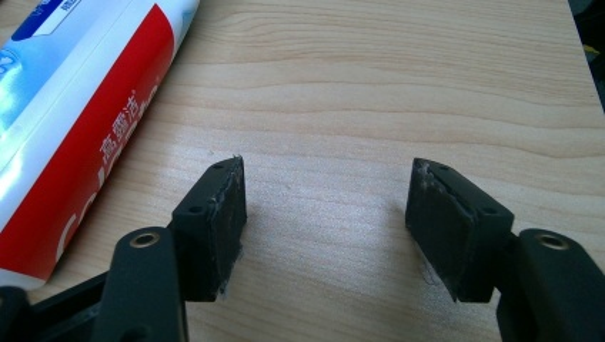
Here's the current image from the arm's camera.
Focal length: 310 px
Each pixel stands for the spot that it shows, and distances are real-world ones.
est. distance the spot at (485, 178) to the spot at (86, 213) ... 14.6 cm
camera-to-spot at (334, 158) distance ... 12.0 cm
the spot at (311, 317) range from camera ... 9.3 cm
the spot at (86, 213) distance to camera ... 10.8 cm
